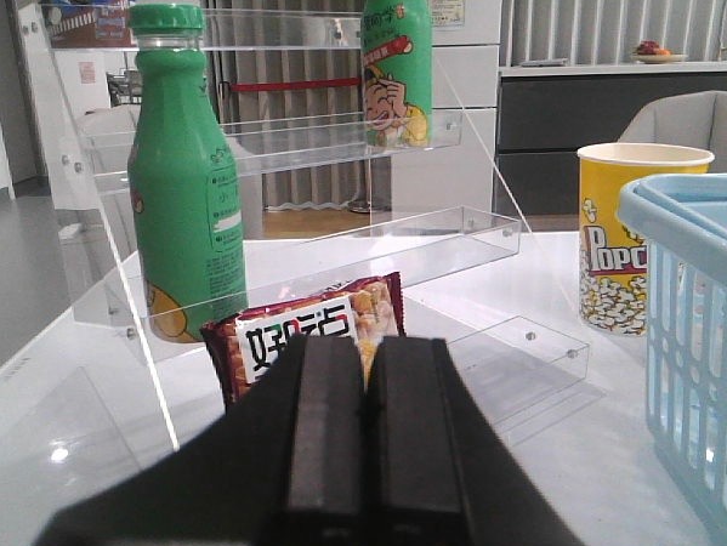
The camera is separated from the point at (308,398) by 91 mm.
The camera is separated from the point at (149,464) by 437 mm.
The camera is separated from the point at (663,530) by 363 mm.
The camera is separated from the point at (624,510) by 380 mm.
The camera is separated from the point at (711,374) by 332 mm.
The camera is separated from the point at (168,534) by 59 mm.
